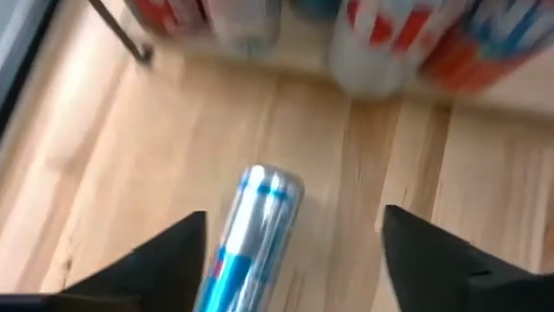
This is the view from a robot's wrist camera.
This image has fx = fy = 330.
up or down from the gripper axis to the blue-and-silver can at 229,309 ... Down.
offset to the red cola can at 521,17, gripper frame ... 125 mm to the right; 71 mm up; 85 mm forward.
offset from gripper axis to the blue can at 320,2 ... 40 mm to the right; 90 mm up.
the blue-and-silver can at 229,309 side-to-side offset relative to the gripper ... 27 mm to the left.
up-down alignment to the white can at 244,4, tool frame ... 83 mm up.
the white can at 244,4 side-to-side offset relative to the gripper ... 17 mm to the left.
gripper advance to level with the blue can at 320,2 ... 183 mm.
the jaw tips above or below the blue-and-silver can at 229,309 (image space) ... Above.
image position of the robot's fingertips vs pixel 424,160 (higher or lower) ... Lower.
